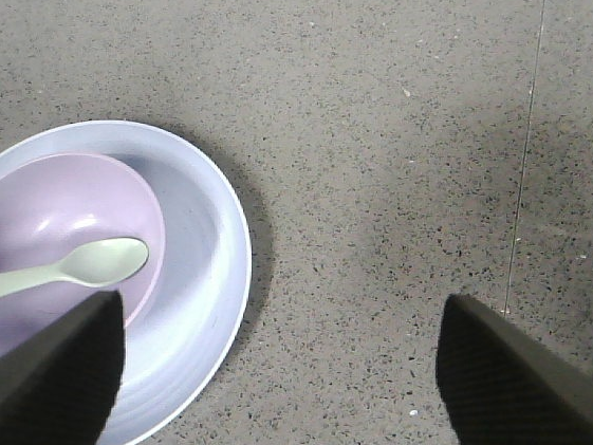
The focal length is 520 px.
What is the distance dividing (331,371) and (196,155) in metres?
0.166

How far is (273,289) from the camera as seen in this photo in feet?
1.144

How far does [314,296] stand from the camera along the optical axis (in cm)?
34.5

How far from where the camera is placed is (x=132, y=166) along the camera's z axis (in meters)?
0.380

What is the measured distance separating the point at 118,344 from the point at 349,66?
1.137ft

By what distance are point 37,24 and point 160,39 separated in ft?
0.384

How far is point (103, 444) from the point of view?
300 mm

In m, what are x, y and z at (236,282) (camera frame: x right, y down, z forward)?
(-0.038, 0.038, 0.332)

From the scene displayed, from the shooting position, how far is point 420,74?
1.345ft

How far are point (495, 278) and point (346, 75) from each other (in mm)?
189

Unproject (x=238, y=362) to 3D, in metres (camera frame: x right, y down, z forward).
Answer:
(-0.036, 0.086, 0.332)

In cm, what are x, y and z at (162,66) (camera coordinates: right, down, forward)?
(-11.1, -13.0, 43.1)

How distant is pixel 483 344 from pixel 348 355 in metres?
0.235

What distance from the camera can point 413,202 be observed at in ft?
1.204

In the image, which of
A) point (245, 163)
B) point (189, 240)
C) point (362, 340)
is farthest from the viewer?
point (245, 163)

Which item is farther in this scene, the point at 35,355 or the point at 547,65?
the point at 547,65

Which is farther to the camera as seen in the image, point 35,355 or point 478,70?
point 478,70

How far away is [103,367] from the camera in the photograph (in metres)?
0.108

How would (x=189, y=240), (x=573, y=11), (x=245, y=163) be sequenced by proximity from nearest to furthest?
(x=189, y=240), (x=245, y=163), (x=573, y=11)

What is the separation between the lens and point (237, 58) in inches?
16.86

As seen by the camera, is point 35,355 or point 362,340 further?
point 362,340

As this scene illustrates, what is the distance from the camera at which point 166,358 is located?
329 mm

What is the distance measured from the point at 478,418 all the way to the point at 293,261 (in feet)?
0.830
